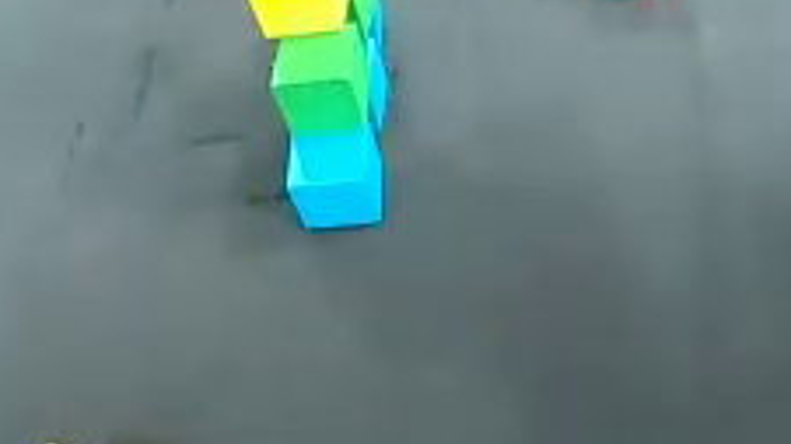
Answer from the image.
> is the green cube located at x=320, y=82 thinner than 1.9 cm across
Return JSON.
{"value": false}
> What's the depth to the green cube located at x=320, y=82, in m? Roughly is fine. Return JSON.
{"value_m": 0.25}
